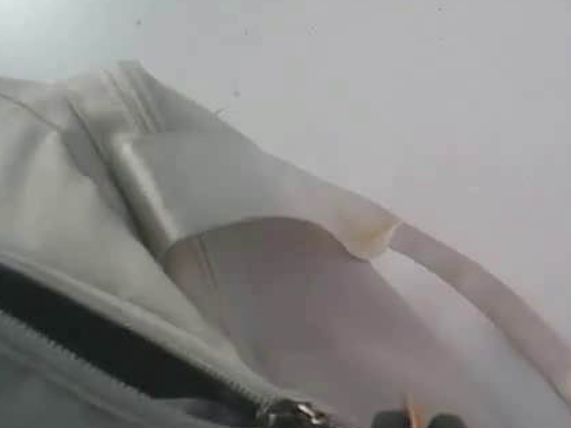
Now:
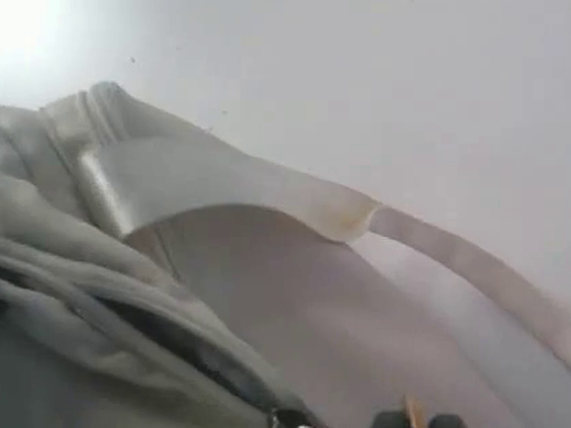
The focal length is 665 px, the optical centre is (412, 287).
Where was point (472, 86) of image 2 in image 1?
[500, 117]
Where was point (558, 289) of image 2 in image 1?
[566, 328]
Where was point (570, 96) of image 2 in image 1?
out of view
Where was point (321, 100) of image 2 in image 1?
[346, 109]
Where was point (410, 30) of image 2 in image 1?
[443, 53]
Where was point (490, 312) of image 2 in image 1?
[498, 342]
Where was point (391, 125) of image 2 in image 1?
[415, 144]
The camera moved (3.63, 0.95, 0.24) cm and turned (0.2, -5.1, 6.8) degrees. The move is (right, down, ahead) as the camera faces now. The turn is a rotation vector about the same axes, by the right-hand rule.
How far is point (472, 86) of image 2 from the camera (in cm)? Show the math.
Same point in image 1: (500, 117)
Lens distortion: small
With the camera's turn undone = (500, 117) rotated by (-0.2, 5.1, -6.8) degrees = (540, 104)
Parallax in x = 540 - 472 = 68 px
Pixels from centre = 540 - 412 = 128 px
Depth = (focal length * move right - pixels from centre * move ahead) / parallax = (665 * 3.63 - 128 * 0.24) / 68 = (2413.95 - 30.72) / 68 = 2383.23 / 68 = 35.0 cm
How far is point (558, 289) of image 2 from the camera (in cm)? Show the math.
Same point in image 1: (566, 328)
Lens distortion: small
With the camera's turn undone = (566, 328) rotated by (-0.2, 5.1, -6.8) degrees = (634, 309)
Parallax in x = 634 - 558 = 76 px
Pixels from centre = 634 - 412 = 222 px
Depth = (focal length * move right - pixels from centre * move ahead) / parallax = (665 * 3.63 - 222 * 0.24) / 76 = (2413.95 - 53.28) / 76 = 2360.67 / 76 = 31.1 cm
